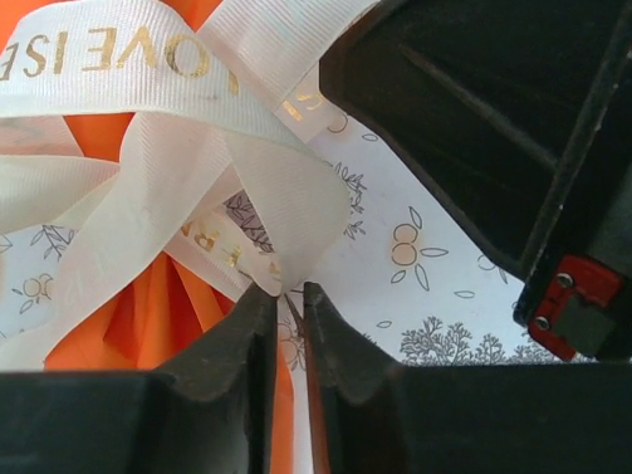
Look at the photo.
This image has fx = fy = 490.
Out of the surface at (118, 143) and the surface at (559, 96), which is closer in? surface at (559, 96)
Length of the straight line joining the surface at (142, 174) and the surface at (96, 50) (cm)? Just the number. 3.3
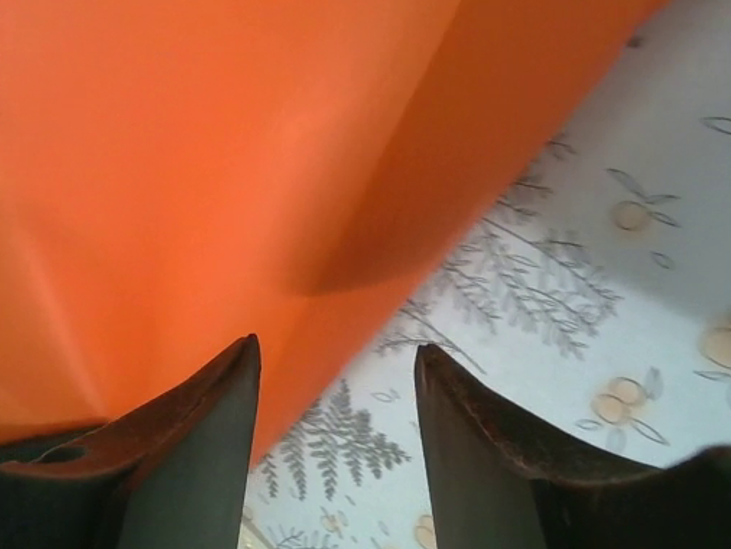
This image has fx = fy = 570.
Out of the surface at (256, 539) and the surface at (236, 7), which is closer in? surface at (236, 7)
Length of the straight line joining the surface at (256, 539) and the surface at (236, 7) (cm)? Just the number. 24.9
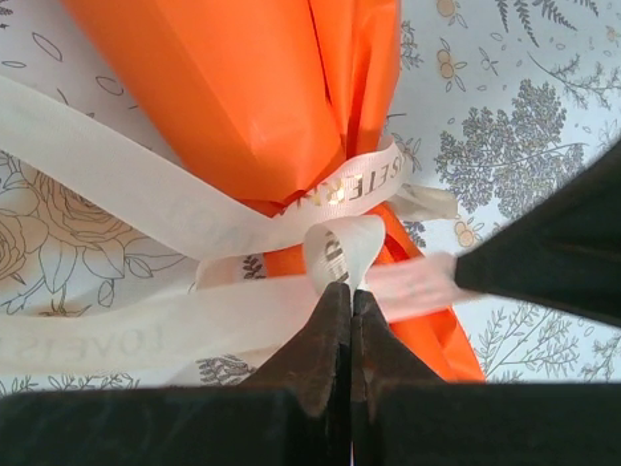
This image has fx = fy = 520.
Out of the surface at (136, 137) and the surface at (303, 1), which is closer in? surface at (303, 1)
Length of the straight line joining the surface at (161, 167) and the surface at (390, 225) (cm)? Just the number. 9.0
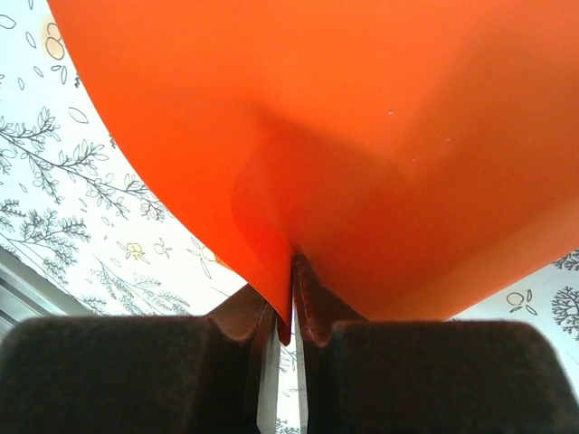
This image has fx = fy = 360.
Out of the surface at (60, 108) and the surface at (450, 198), which is closer in? surface at (450, 198)
Length of the straight line joining the surface at (441, 243) and the surface at (523, 126) (cm)? Just the number. 4.6
